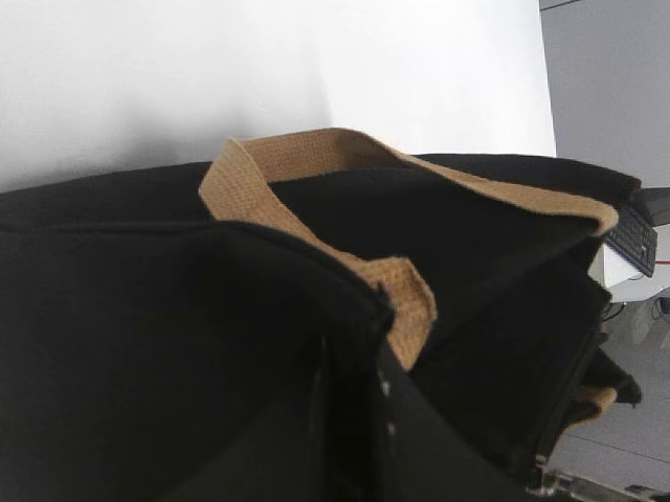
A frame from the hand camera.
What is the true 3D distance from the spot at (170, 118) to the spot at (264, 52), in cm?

6.6

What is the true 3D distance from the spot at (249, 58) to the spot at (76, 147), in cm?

9.7

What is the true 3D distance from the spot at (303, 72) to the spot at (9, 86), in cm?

14.4

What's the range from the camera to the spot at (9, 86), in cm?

19.4

